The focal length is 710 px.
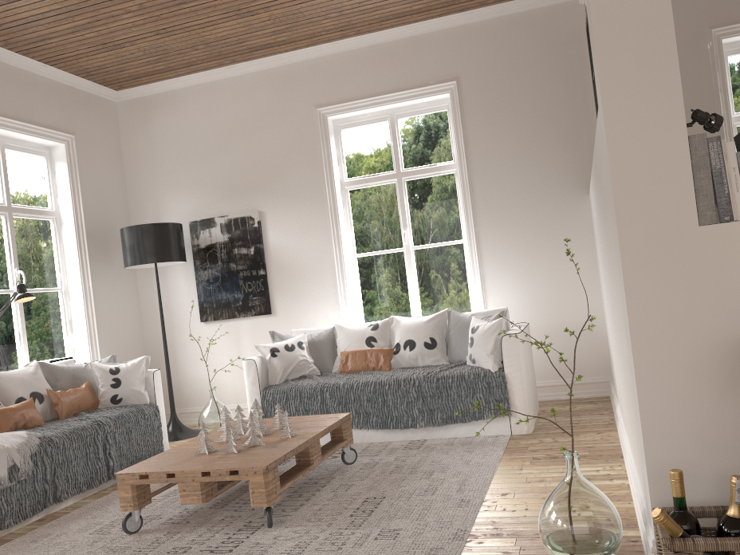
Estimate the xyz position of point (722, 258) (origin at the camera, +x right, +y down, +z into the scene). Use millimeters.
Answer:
(1044, -55, 2089)

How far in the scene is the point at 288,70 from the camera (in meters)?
6.08

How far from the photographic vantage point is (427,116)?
5942mm

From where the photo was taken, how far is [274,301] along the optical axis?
6.14 meters

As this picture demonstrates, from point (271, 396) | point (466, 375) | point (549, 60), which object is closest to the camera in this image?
point (466, 375)

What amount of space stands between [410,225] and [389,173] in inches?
18.8

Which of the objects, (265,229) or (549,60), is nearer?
(549,60)

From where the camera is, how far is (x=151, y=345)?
21.3 feet

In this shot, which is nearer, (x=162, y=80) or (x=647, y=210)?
(x=647, y=210)

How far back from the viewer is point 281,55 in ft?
19.8

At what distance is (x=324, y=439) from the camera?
480cm

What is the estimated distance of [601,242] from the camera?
12.4 feet

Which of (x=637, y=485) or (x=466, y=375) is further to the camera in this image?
(x=466, y=375)

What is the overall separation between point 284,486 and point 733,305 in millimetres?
2047

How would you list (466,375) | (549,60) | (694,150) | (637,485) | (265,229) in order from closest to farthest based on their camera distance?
(694,150), (637,485), (466,375), (549,60), (265,229)

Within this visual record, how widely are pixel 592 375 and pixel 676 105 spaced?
11.8 ft

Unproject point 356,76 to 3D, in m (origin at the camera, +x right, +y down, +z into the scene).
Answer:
(-0.12, -1.67, 5.90)

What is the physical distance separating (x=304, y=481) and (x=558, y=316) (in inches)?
99.9

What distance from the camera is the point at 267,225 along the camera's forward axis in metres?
6.15

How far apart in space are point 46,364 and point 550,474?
10.9 ft

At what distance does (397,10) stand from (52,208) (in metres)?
3.22

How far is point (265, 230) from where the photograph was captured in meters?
6.16

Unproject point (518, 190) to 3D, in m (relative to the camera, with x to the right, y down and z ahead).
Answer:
(1.16, -0.68, 5.53)
